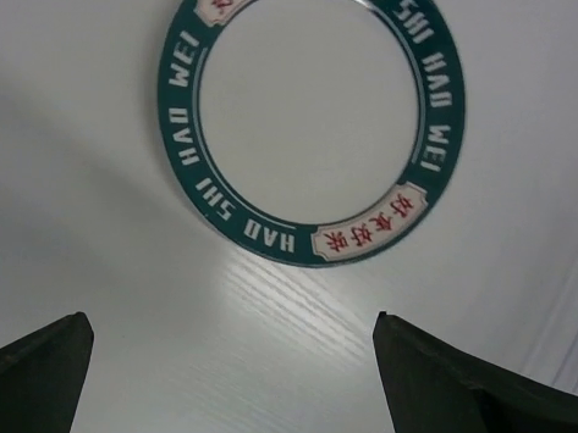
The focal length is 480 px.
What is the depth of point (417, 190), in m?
0.29
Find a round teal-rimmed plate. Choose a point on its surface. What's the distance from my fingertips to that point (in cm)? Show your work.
Where the fingertips would meet: pixel (229, 326), depth ≈ 14.9 cm
Round teal-rimmed plate: pixel (400, 4), depth ≈ 27.7 cm
Forward = object depth - fingertip depth = 27.7 - 14.9 = 12.8 cm
Right of the fingertips ≈ 9.3 cm
Down from the fingertips ≈ -17.2 cm
Distance = sqrt(forward^2 + right^2 + down^2) = sqrt(12.8^2 + 9.3^2 + (-17.2)^2) = 23.4 cm
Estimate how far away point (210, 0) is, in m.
0.25
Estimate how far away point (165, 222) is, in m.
0.27
